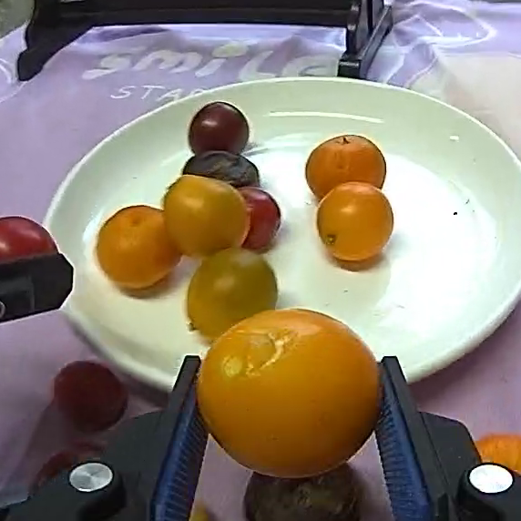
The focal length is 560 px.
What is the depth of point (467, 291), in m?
0.25
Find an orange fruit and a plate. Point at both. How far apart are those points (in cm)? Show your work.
Orange fruit: pixel (287, 381), depth ≈ 9.3 cm
Plate: pixel (454, 270), depth ≈ 27.0 cm
Difference across the image ≈ 8.1 cm
Depth difference = 27.0 - 9.3 = 17.7 cm
Distance = sqrt(difference across the image^2 + depth difference^2) = sqrt(8.1^2 + 17.7^2) = 19.5 cm
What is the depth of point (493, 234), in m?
0.28
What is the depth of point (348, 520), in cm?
17.4
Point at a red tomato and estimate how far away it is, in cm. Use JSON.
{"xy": [261, 208], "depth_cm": 27.8}
